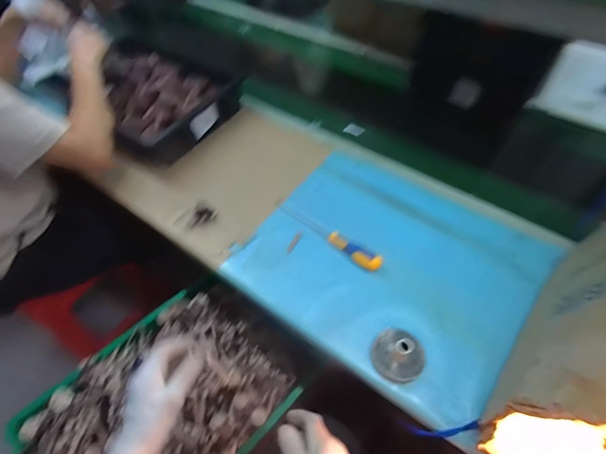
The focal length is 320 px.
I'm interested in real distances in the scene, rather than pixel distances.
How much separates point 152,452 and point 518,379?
1.578ft

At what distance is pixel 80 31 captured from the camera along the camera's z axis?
723 mm

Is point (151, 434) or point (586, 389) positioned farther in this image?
point (151, 434)

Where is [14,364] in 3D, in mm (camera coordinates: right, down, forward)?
(-1118, 532, 1175)

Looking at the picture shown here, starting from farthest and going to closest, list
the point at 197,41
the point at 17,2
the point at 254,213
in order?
1. the point at 197,41
2. the point at 17,2
3. the point at 254,213

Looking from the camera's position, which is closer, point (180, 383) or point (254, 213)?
point (180, 383)

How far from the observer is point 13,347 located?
1.16m

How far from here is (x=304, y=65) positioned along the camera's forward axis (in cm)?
184.4

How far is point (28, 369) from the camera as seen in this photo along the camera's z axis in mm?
1187

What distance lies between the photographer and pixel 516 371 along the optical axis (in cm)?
42.5

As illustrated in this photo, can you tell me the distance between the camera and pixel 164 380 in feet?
1.41

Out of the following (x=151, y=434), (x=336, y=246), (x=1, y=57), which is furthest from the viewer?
(x=1, y=57)

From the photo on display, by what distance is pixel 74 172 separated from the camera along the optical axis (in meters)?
0.66

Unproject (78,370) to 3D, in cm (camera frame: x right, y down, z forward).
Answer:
(-46.3, 29.7, 63.0)

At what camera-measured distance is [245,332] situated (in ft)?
2.20

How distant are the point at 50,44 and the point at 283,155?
696 millimetres

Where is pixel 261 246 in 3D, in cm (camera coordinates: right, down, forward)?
(-8.2, 3.8, 61.8)

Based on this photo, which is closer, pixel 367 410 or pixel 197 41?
pixel 367 410

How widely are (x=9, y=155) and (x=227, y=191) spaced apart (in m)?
0.42

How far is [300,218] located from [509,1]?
0.55m

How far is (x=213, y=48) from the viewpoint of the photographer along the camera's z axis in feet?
5.31

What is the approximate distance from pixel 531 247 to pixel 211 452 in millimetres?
707

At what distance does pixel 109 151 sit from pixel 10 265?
35.8 cm
